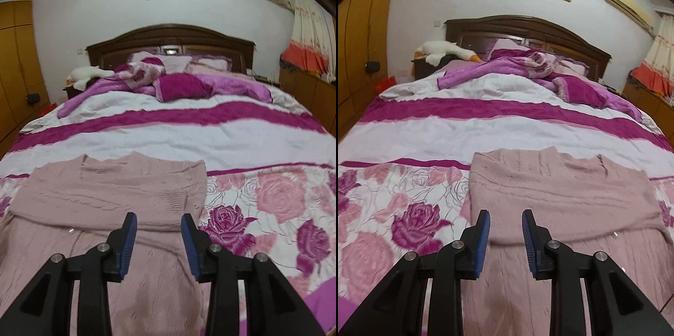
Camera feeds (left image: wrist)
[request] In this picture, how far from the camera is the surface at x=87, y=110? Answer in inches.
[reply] The estimated depth of the surface at x=87, y=110 from the camera is 25.3 inches.
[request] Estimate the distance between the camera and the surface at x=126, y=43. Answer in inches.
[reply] The camera's distance to the surface at x=126, y=43 comes out to 56.0 inches.
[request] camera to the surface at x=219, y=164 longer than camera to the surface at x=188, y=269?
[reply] Yes.
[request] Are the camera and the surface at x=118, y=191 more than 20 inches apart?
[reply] No.
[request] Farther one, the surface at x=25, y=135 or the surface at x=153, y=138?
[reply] Comparing the surface at x=25, y=135 with the surface at x=153, y=138, the object at greater depth is the surface at x=25, y=135.
